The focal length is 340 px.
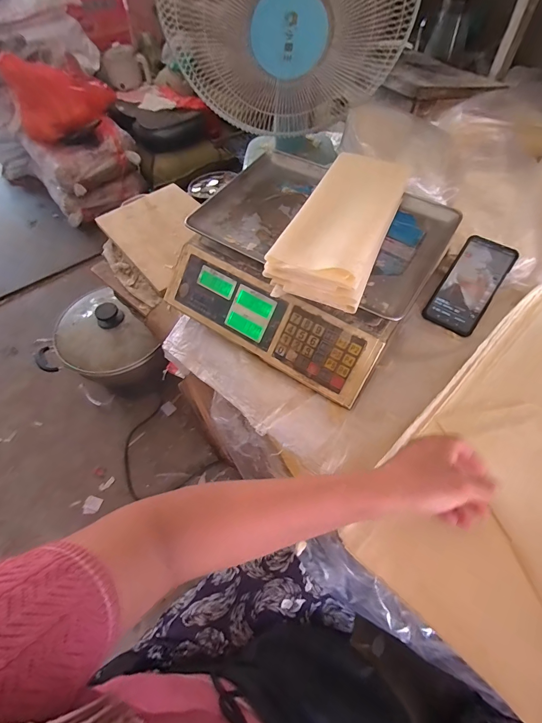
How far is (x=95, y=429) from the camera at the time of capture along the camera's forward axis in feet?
3.371

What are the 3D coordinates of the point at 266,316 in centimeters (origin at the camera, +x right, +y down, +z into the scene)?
(-0.6, -6.3, 47.7)

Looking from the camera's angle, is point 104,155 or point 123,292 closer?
point 123,292

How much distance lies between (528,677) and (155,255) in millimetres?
827

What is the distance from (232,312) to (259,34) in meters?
0.448

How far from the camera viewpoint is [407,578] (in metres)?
0.323

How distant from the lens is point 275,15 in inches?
20.30

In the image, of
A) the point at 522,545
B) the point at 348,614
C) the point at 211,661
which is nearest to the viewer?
the point at 522,545

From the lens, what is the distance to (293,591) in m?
0.428

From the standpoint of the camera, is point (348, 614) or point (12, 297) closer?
point (348, 614)

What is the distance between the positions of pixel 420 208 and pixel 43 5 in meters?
1.894

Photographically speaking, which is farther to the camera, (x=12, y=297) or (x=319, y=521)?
(x=12, y=297)

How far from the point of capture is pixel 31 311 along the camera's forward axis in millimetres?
1310

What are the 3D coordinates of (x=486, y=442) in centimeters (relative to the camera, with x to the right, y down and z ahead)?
(24.7, 9.3, 39.2)

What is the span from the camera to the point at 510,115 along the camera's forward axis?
25.28 inches

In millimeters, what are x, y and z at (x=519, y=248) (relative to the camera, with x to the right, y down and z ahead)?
(381, -173, 526)

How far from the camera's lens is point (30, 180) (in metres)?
1.662

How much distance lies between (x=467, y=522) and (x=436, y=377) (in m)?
0.184

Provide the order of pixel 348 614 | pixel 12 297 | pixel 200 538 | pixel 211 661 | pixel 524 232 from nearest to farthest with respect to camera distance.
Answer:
pixel 200 538 < pixel 211 661 < pixel 348 614 < pixel 524 232 < pixel 12 297

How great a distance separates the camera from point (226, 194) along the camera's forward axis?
1.759ft

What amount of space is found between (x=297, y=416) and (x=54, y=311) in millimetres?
1304

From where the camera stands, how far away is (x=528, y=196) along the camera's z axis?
54.3cm

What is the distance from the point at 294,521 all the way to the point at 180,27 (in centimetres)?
78.7
